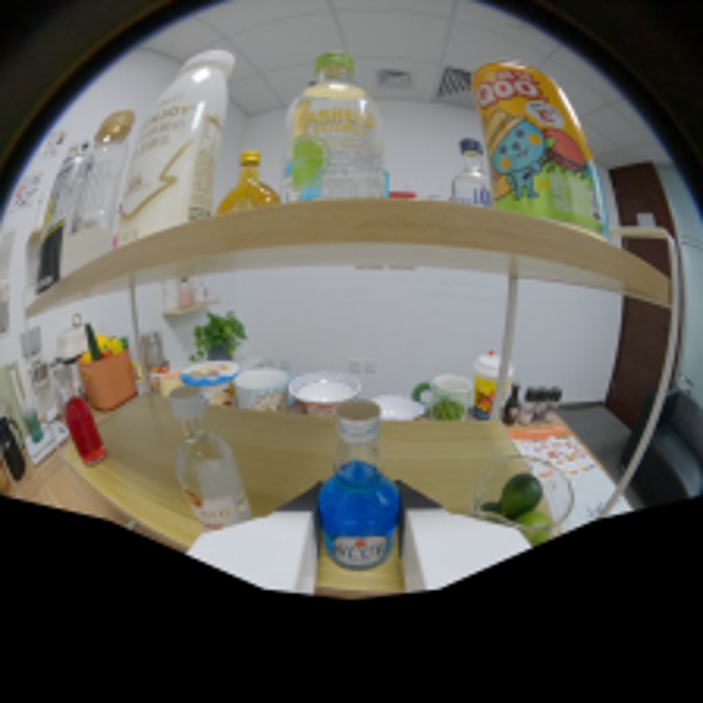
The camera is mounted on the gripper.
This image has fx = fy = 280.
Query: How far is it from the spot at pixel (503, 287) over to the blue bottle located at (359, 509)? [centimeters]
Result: About 202.7 centimeters, straight-line.
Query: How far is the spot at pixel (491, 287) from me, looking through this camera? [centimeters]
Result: Maybe 173.8 centimeters.
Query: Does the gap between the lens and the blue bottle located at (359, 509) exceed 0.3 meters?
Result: no
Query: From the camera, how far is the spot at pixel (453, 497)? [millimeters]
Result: It's about 172 millimeters away.
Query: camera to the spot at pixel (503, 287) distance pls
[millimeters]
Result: About 1723 millimeters.
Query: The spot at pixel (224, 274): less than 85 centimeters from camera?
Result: no
